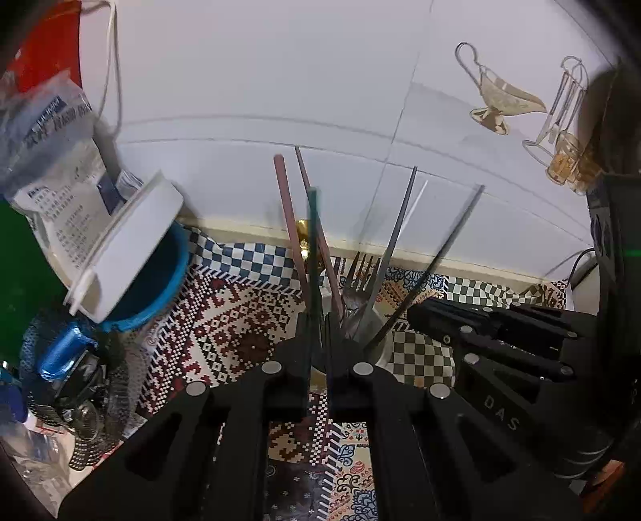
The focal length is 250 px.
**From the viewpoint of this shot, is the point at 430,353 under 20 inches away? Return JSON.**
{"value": true}

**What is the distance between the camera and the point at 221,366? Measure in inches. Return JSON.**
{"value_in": 9.7}

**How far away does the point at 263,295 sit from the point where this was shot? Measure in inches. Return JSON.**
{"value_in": 12.5}

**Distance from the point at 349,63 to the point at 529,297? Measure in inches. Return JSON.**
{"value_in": 19.2}

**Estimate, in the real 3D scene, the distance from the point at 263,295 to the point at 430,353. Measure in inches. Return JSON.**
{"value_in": 9.3}

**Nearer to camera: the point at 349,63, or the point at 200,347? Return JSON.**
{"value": "point at 349,63"}

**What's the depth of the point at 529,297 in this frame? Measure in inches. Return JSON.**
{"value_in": 13.6}

